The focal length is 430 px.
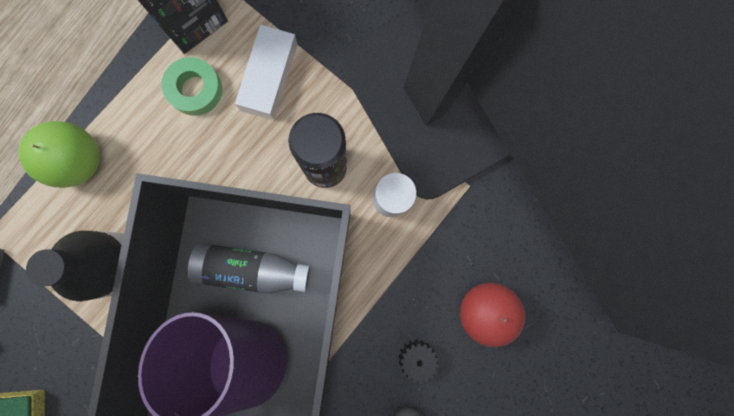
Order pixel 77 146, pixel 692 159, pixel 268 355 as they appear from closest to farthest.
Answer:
pixel 692 159 < pixel 268 355 < pixel 77 146

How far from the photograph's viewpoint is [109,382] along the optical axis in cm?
39.3

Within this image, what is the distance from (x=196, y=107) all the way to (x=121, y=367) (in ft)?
0.95

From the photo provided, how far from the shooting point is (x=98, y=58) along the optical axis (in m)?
1.27

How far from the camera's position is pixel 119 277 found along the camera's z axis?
38.9cm

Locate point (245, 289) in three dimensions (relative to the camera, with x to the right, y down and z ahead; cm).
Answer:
(-13.4, 8.9, 47.4)

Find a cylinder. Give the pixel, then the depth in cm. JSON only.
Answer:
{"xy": [394, 195], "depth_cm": 46.8}

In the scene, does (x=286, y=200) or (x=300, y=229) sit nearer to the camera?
(x=286, y=200)

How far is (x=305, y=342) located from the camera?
503mm

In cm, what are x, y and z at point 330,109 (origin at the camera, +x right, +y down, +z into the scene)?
(-4.6, -12.2, 53.4)

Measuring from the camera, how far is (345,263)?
0.52 metres

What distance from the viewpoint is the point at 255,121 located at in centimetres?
52.9

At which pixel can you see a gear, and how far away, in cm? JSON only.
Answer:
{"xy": [418, 360], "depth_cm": 51.0}

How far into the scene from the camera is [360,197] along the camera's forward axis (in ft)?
1.72

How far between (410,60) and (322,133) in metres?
0.20

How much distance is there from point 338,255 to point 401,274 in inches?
5.68

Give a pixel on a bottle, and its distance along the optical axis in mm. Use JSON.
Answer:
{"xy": [245, 269], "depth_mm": 464}

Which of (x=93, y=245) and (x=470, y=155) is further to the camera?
(x=470, y=155)

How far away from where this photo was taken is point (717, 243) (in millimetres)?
241

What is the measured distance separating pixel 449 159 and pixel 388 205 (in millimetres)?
112
